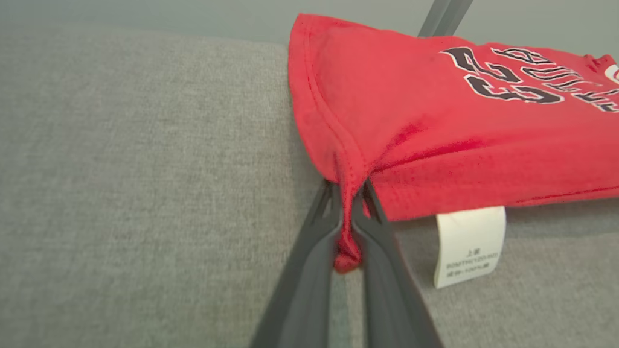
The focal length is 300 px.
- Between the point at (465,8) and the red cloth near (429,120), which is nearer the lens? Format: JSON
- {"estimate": "red cloth near (429,120)"}
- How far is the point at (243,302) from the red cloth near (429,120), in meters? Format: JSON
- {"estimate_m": 0.115}
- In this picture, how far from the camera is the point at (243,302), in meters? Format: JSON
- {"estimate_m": 0.111}
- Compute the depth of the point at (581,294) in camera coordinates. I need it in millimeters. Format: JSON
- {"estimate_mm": 131}
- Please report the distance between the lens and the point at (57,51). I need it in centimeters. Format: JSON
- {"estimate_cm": 17.8}
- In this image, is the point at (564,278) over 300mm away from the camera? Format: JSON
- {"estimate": false}
